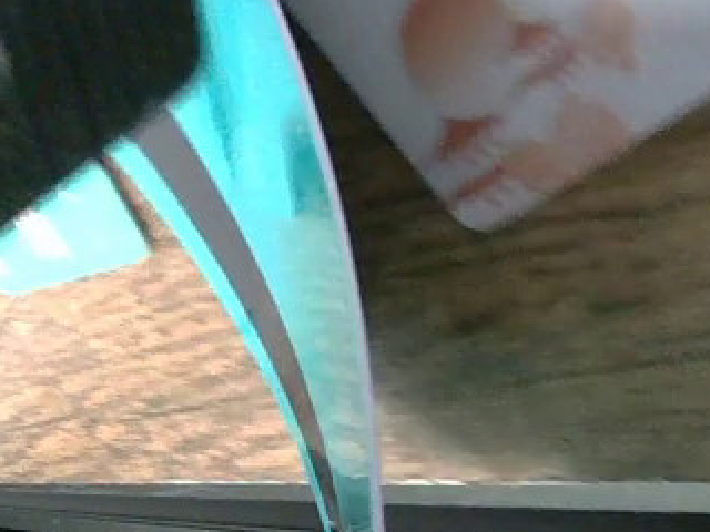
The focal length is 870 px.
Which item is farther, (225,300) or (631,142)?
(225,300)

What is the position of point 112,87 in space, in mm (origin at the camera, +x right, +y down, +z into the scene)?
(-17, -13, 62)

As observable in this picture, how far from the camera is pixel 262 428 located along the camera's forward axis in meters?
0.134

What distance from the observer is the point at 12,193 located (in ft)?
0.202

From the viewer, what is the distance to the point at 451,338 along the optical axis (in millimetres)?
99

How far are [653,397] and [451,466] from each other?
33mm

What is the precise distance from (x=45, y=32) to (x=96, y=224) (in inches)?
2.94

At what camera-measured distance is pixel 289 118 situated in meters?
0.086

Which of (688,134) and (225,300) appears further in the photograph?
(225,300)

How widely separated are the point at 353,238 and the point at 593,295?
2.8 cm

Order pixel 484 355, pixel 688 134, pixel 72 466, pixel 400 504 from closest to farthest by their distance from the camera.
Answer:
1. pixel 688 134
2. pixel 484 355
3. pixel 400 504
4. pixel 72 466

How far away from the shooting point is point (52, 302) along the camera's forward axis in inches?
6.10

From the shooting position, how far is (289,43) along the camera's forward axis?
81 millimetres

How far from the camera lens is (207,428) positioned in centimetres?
14.5

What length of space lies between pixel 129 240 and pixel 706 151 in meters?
0.083

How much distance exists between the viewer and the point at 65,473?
0.648 ft

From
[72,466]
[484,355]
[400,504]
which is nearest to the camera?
[484,355]

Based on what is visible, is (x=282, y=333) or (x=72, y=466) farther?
(x=72, y=466)

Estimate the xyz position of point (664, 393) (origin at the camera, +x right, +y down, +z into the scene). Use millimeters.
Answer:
(31, 13, 85)

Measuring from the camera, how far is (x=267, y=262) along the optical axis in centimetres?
10.3

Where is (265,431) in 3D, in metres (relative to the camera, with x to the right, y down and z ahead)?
(-0.014, 0.026, 0.134)

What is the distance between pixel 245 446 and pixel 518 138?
0.081 metres
